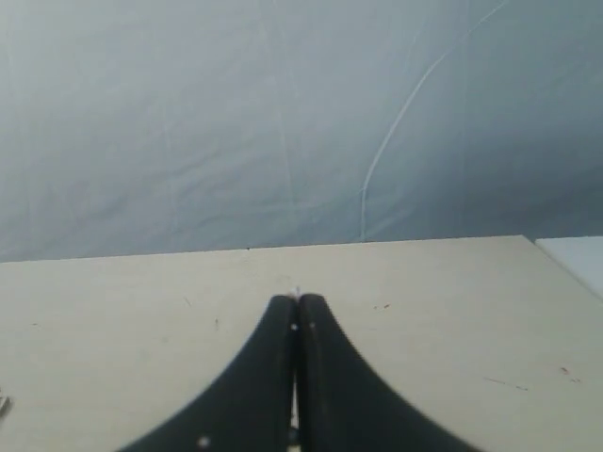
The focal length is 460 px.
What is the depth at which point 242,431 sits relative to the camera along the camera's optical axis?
0.062 m

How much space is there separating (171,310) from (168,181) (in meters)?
0.337

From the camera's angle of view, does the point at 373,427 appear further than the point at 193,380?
No

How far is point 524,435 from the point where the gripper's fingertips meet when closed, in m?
0.346

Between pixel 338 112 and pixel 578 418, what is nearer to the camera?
pixel 578 418

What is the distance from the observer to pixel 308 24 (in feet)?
2.490

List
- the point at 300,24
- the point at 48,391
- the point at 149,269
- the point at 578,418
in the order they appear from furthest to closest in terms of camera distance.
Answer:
the point at 300,24 → the point at 149,269 → the point at 48,391 → the point at 578,418

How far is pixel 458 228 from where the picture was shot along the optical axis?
2.807ft

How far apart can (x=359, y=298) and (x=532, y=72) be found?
504mm

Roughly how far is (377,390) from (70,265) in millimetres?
701

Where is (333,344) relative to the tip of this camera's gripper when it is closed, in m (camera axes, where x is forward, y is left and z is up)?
(-0.030, -0.007, 0.005)

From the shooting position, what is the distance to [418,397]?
1.360ft

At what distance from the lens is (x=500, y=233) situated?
0.858m

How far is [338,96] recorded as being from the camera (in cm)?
79.0

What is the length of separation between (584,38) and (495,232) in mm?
351

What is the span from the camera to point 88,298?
0.592 metres

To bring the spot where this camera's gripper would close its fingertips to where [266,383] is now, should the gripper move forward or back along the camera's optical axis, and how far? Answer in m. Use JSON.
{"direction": "back", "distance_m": 0.044}

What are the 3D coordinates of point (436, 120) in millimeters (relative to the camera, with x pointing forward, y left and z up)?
(799, -234, 149)

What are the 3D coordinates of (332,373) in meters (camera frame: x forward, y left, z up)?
(0.080, -0.005, -0.028)

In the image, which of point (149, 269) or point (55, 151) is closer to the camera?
point (149, 269)

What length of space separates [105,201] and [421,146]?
57.2 cm

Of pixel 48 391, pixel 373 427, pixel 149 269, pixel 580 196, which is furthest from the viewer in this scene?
pixel 580 196

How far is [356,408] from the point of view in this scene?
0.069 meters

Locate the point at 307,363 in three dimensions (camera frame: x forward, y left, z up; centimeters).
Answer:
(8.6, -0.1, -2.9)

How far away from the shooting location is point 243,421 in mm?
65

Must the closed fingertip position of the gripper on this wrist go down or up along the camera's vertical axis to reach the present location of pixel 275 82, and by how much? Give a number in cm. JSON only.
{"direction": "up", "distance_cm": 24.2}

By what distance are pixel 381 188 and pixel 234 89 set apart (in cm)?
31.0
